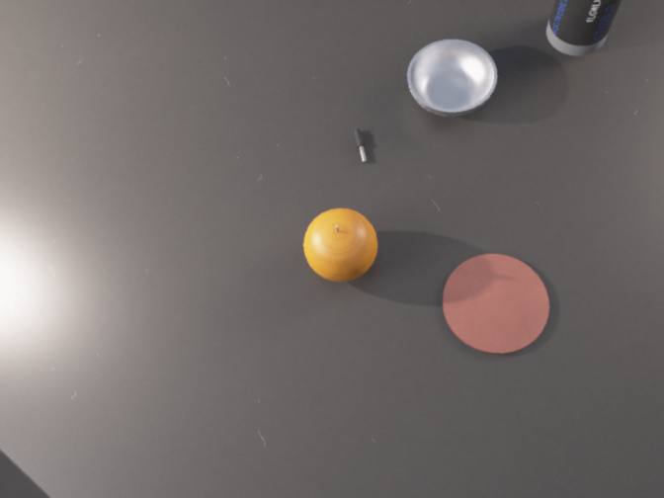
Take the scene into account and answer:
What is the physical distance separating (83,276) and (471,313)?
368mm

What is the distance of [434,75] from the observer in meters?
0.667

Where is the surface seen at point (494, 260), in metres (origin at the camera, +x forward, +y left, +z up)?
(0.584, -0.147, -0.010)

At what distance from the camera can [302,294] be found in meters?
0.594

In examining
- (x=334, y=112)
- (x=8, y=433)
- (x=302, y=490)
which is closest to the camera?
(x=302, y=490)

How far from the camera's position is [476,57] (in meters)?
0.652

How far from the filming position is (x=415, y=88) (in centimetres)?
65.1

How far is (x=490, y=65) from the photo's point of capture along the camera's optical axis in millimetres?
639

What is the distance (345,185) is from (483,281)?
16.3cm

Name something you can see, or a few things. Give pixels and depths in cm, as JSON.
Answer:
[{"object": "coaster", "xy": [495, 303], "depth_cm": 56.9}, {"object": "bowl", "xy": [452, 77], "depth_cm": 66.5}]

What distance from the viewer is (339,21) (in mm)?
713

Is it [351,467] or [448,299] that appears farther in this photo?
[448,299]

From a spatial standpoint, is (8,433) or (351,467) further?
(8,433)

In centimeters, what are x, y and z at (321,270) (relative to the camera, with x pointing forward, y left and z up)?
(55.9, 0.9, -1.8)

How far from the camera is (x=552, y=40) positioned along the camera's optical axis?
66.8 centimetres

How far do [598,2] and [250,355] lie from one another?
17.89 inches

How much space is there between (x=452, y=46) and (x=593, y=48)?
14.5 cm

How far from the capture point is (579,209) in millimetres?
600
